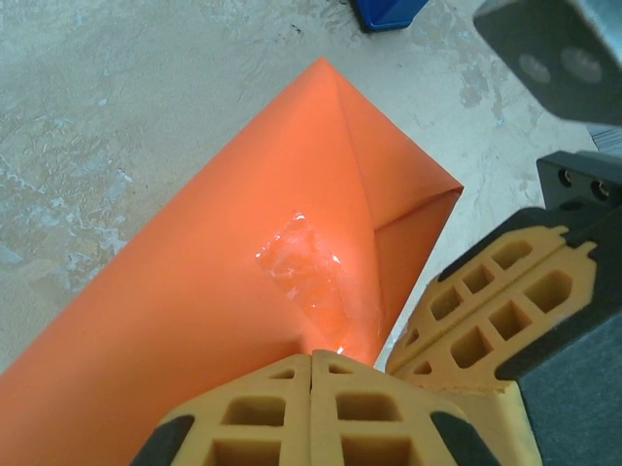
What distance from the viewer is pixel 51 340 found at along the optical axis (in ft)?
0.25

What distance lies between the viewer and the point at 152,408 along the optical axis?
76 mm

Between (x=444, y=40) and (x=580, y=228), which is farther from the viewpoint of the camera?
(x=444, y=40)

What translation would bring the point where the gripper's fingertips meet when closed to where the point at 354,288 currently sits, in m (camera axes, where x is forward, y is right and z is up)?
(0.009, 0.012, 0.018)

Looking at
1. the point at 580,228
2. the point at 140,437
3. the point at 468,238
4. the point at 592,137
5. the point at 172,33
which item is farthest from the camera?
the point at 592,137

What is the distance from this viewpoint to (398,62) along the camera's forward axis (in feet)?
1.17

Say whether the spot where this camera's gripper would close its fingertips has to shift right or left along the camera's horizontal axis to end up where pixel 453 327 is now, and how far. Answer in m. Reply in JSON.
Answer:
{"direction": "right", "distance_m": 0.040}

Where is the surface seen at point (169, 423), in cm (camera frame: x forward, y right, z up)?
(6.2, -2.3, -3.2)

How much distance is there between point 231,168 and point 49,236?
15.8 centimetres

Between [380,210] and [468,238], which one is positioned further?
[468,238]

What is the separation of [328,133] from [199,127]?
0.17 m

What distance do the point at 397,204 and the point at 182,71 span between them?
7.89 inches

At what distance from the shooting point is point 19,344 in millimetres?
187

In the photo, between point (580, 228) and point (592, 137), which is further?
point (592, 137)

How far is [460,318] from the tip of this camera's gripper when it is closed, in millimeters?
44

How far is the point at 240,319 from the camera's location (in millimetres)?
86

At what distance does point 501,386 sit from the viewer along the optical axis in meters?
0.08

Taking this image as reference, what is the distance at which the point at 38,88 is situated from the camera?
0.685 feet

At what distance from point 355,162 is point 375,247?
26 millimetres

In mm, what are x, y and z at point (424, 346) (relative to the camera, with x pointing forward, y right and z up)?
(108, 33, -33)

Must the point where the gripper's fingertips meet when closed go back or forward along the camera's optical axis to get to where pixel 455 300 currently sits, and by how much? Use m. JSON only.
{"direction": "forward", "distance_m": 0.023}

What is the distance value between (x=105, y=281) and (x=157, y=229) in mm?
16

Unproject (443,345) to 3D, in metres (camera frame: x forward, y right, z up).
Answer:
(0.103, 0.037, -0.031)

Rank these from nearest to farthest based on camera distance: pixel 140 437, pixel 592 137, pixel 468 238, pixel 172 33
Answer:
pixel 140 437
pixel 172 33
pixel 468 238
pixel 592 137

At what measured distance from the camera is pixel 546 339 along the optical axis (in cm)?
8.1

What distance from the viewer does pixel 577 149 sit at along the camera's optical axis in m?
0.50

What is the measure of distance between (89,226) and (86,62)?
99mm
